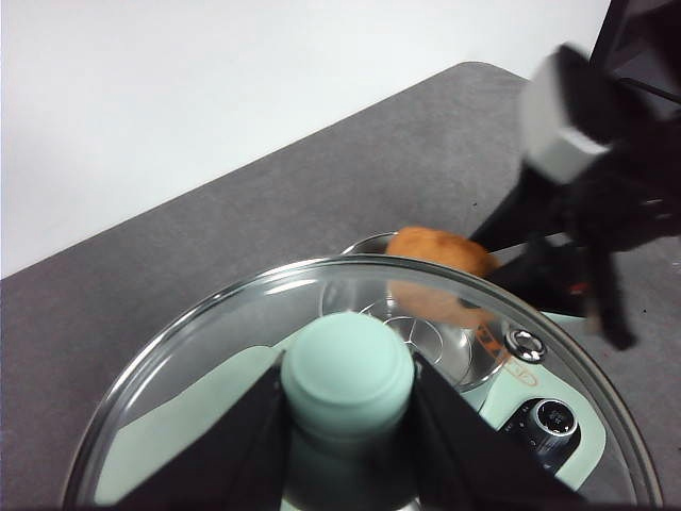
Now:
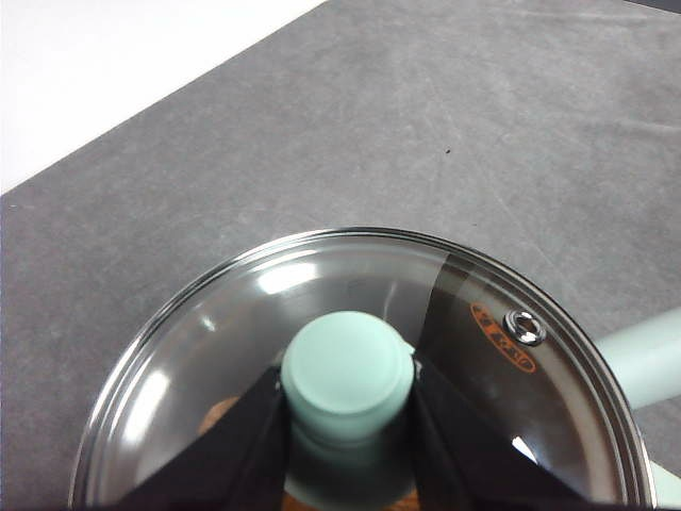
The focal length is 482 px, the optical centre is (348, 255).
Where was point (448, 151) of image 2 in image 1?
[475, 204]
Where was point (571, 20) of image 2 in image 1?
hidden
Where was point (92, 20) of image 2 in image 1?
[268, 93]
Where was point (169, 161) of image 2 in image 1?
[297, 184]
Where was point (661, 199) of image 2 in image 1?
hidden
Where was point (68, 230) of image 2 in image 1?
[237, 216]
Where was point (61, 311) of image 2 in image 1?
[236, 260]
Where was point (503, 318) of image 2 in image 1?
moved
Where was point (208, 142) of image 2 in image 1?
[322, 175]
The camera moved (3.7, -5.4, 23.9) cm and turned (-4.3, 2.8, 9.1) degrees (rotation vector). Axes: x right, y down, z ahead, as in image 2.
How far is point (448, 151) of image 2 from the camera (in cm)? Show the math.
Same point in image 1: (475, 204)
Lens distortion: small
Corrected for the turn = (475, 204) rotated by (4.3, -2.8, -9.1) degrees = (439, 150)
Shift in x = 439 - 448 = -9 px, too small to triangulate
Estimated depth ≈ 43.7 cm
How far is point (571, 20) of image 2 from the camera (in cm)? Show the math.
Same point in image 1: hidden, so can't triangulate
Estimated depth ≈ 56.9 cm
